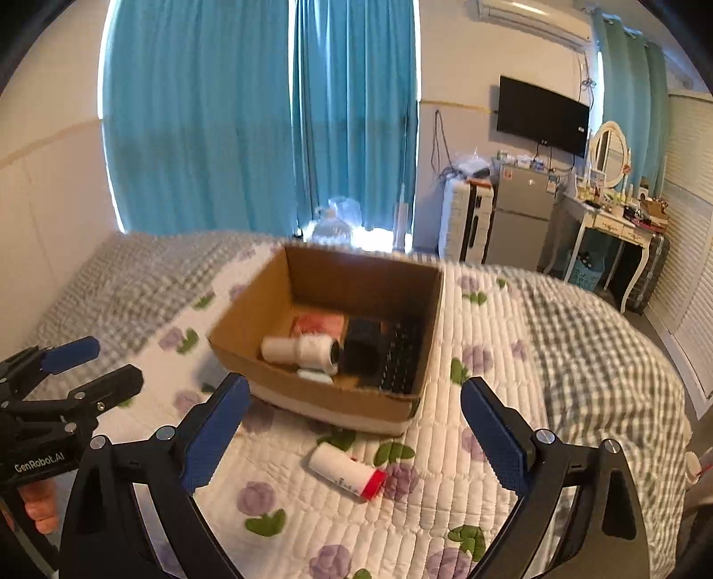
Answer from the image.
Guess how far the spot at pixel (587, 264) is from the lens. Use feet. Round it. Reply in plain English. The depth is 5 ft.
Need depth of the spot at pixel (405, 334) from the camera. Use feet. Round it. Reply in plain English. It's 1 ft away.
which one closer to camera, the spot at pixel (531, 174) or the red-capped bottle at (348, 470)? Reply in plain English. I'd say the red-capped bottle at (348, 470).
